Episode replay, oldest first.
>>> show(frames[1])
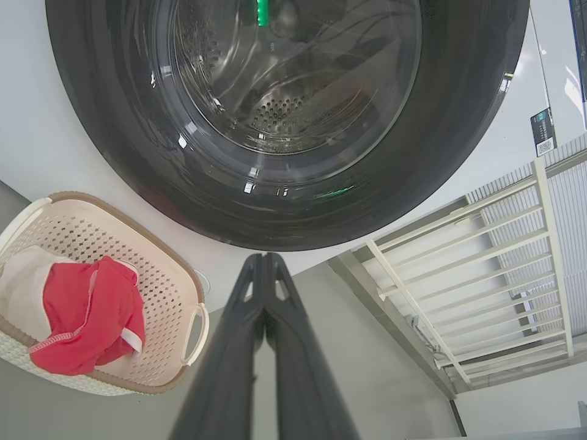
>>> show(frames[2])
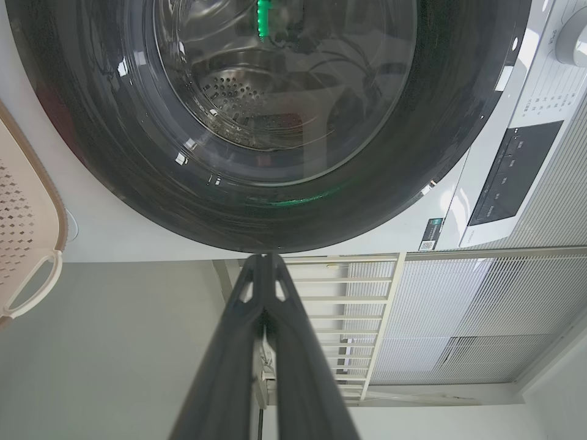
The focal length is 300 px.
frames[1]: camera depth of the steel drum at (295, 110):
0.434 meters
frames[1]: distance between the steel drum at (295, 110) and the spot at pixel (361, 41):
0.116 meters
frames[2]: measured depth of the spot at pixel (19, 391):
0.472 meters
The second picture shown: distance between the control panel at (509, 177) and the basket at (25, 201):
0.660 meters
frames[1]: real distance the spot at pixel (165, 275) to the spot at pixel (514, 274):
1.934 meters
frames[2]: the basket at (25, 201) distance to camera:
0.394 meters
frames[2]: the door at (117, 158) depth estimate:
0.357 meters
